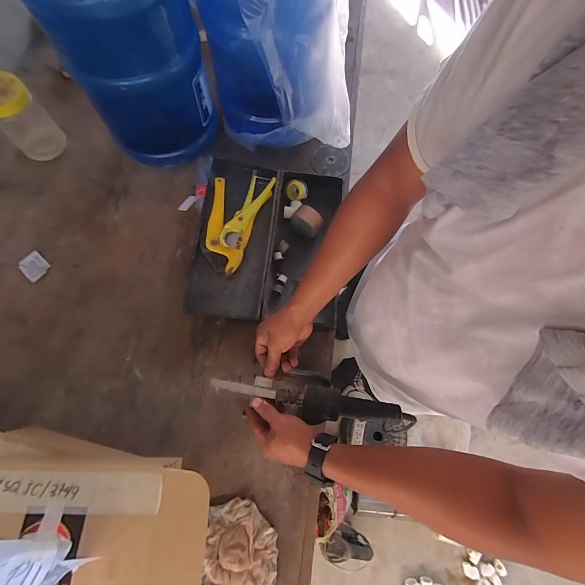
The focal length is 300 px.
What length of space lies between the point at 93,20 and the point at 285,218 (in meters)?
0.46

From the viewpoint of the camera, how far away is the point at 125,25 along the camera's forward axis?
0.46 metres

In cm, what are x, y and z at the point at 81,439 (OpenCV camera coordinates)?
(-39.0, 27.3, 55.0)

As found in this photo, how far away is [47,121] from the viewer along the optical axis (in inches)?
28.33

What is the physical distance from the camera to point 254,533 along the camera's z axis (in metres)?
0.52

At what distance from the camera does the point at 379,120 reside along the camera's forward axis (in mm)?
1767

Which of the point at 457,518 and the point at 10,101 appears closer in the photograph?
the point at 457,518

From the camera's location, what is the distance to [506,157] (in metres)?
0.20

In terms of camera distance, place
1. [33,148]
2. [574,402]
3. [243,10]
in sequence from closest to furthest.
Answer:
[574,402] → [243,10] → [33,148]

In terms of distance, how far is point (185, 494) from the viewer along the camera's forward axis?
0.41 m

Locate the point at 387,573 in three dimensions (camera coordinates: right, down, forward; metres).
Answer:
(0.368, 1.085, 1.150)

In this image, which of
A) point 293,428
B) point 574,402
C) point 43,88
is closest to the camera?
point 574,402

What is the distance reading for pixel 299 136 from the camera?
0.74 meters

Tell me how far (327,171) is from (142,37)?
0.46m

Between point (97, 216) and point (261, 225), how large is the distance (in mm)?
394

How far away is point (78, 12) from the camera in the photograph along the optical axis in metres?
0.43

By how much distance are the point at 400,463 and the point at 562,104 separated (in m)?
0.39

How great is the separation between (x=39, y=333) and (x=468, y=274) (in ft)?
2.55

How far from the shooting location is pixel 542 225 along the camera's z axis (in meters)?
0.20

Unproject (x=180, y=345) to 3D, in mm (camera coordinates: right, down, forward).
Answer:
(-231, 110, 616)

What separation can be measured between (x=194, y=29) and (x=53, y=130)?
464mm

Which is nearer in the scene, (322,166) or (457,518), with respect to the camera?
(457,518)

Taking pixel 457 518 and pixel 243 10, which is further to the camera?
pixel 243 10
